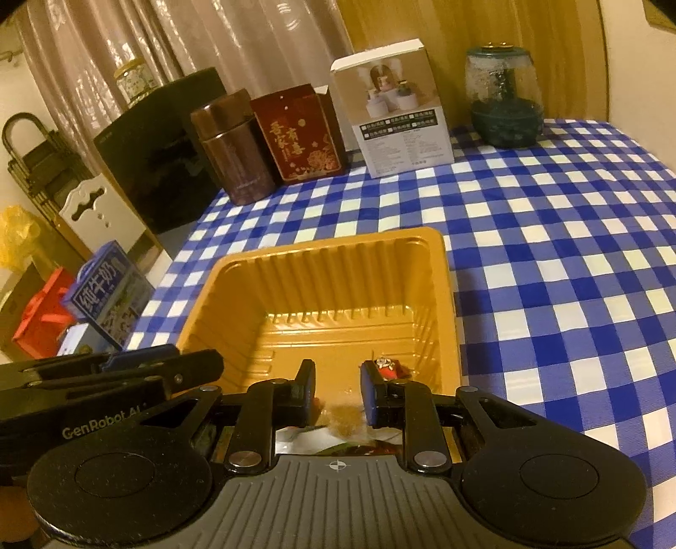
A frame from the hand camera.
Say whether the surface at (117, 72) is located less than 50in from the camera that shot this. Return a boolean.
true

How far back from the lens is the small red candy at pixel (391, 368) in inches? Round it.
9in

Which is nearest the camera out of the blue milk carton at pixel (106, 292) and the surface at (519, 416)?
the surface at (519, 416)

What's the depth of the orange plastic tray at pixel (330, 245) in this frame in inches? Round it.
11in

